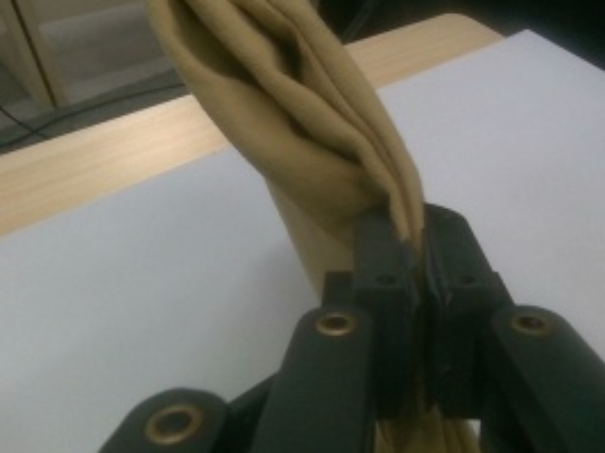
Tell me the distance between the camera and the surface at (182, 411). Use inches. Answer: Somewhere near 2.4 inches.
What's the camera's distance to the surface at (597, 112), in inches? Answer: The camera is 16.8 inches from the surface at (597, 112).
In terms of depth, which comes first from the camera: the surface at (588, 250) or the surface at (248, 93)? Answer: Should be the surface at (248, 93).
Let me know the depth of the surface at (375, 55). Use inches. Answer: Approximately 20.1 inches.
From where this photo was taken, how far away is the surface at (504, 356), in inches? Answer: I'd say 2.5 inches.
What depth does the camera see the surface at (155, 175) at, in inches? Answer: Depth: 15.0 inches.
